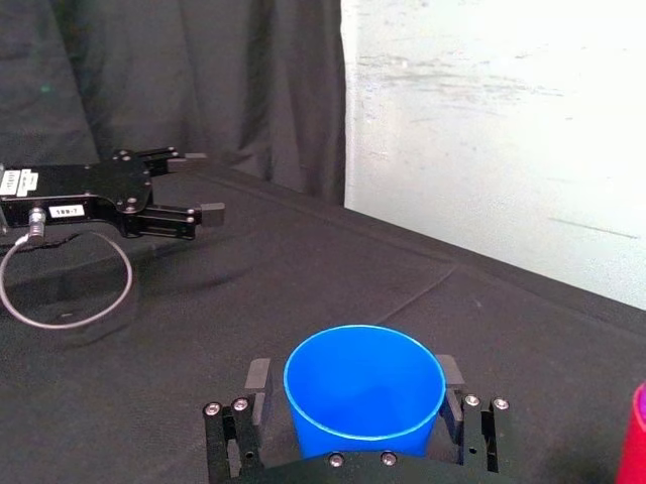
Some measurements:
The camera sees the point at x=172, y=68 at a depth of 0.698 metres.
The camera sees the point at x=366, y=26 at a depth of 0.773 metres.
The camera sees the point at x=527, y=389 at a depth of 0.257 metres.
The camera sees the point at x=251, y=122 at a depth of 0.816 metres.
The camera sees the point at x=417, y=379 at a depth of 0.177 metres.
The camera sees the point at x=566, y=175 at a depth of 0.603 metres.
